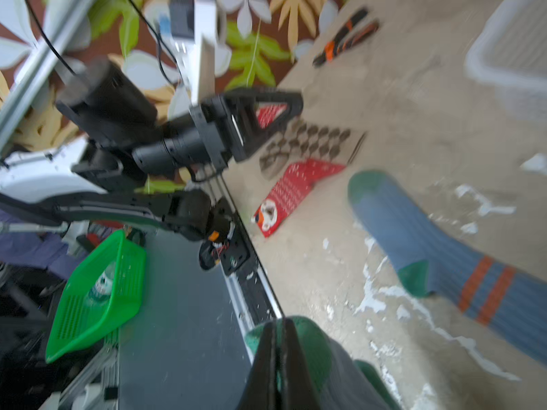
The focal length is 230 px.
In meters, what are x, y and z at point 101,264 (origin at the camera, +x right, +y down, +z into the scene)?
(-0.588, 0.189, 0.784)

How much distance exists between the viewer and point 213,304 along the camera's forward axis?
49.5 cm

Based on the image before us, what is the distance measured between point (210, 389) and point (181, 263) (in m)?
0.291

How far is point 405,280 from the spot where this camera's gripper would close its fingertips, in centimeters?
26.6

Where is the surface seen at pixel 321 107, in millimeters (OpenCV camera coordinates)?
(110, -208, 523)

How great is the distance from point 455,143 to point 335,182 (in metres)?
0.181

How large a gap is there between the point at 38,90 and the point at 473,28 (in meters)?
0.819

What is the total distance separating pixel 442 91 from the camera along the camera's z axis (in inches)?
14.42

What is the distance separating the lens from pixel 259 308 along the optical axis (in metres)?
0.424

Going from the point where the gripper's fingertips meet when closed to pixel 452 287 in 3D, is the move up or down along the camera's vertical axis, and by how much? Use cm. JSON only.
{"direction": "down", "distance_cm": 3.8}

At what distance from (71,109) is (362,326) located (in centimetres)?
40.4

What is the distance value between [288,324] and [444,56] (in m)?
0.494

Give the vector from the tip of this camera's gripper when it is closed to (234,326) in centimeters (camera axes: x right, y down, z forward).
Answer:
(-7.5, 16.5, 34.5)

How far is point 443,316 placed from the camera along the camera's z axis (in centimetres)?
27.0

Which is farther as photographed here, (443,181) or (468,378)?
(443,181)

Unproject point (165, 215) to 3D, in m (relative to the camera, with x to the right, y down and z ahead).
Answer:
(-0.201, 0.017, 0.428)

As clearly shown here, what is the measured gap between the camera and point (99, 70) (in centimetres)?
21.4

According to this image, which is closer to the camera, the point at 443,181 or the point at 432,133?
the point at 443,181

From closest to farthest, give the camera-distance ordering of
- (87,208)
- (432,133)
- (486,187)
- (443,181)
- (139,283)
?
(486,187)
(443,181)
(432,133)
(87,208)
(139,283)

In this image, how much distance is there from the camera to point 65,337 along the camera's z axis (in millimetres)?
719

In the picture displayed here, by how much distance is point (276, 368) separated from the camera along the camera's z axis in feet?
0.230

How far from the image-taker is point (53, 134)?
0.539 metres

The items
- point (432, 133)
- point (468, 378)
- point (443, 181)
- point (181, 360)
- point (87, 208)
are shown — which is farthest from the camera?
point (181, 360)

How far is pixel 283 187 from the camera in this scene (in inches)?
19.31

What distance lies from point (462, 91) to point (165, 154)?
433 mm

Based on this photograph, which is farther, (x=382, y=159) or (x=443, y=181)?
(x=382, y=159)

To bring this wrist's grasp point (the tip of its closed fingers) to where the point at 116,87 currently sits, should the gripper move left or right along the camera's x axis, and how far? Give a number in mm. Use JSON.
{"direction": "left", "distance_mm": 145}
